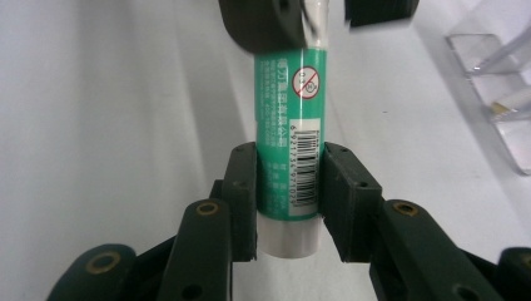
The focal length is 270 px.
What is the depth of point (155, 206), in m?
0.13
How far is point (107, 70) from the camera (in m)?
0.15
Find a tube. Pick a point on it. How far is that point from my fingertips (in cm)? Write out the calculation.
Where the fingertips would meet: at (286, 166), depth ≈ 11.2 cm
Tube: at (289, 72), depth ≈ 7.6 cm
Forward = object depth - fingertip depth = 7.6 - 11.2 = -3.6 cm
Right of the fingertips ≈ -0.2 cm
Down from the fingertips ≈ -2.8 cm
Straight-line distance = sqrt(forward^2 + right^2 + down^2) = sqrt((-3.6)^2 + (-0.2)^2 + (-2.8)^2) = 4.6 cm
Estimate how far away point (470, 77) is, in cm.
21.2
